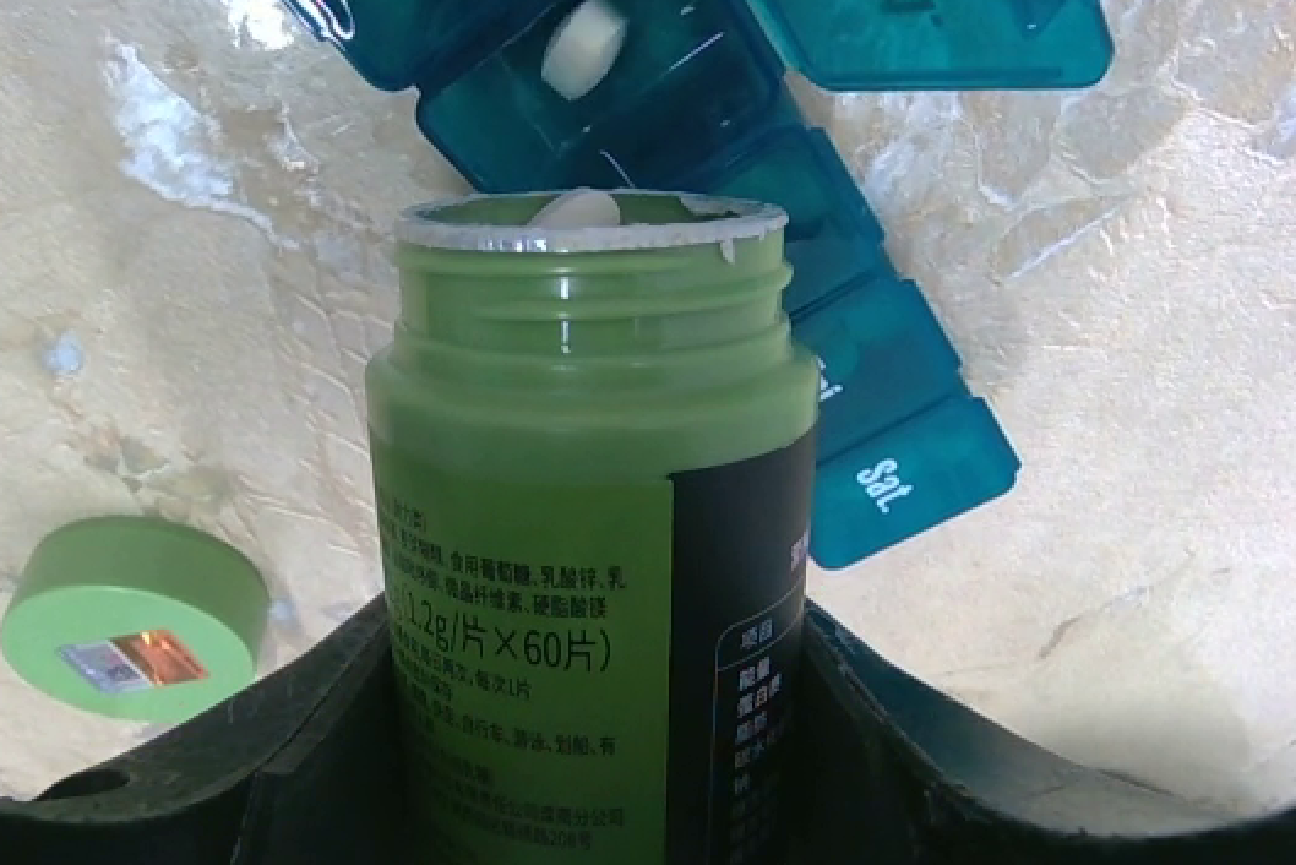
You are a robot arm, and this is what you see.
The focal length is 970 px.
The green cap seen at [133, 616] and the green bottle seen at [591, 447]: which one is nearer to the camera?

green bottle

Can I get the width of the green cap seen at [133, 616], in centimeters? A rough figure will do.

5

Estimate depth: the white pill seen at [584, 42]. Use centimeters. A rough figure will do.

11

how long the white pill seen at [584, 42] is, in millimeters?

11

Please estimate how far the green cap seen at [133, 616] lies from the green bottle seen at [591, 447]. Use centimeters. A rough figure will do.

14

